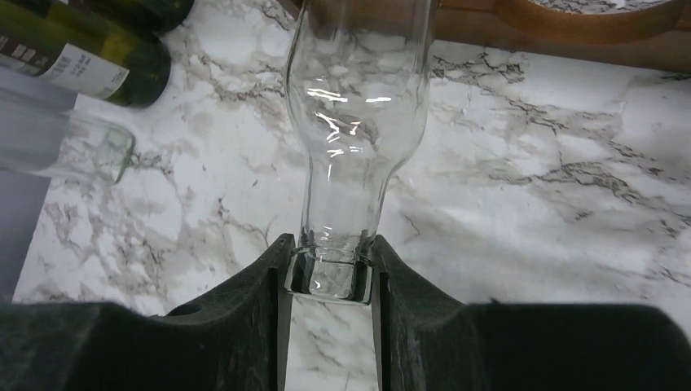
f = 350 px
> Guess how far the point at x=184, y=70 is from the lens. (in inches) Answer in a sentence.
The distance from the camera to the point at x=184, y=70 is 12.3 in.
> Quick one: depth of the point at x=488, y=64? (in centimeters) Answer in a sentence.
Looking through the camera, the point at x=488, y=64 is about 20.3 cm away.
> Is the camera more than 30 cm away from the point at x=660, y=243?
No.
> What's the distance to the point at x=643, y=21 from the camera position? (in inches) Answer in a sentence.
Measured from the camera, the point at x=643, y=21 is 5.8 in away.
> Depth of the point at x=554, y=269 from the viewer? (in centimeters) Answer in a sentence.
The point at x=554, y=269 sits 17.8 cm from the camera.
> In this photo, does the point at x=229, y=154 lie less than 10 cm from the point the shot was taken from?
No.
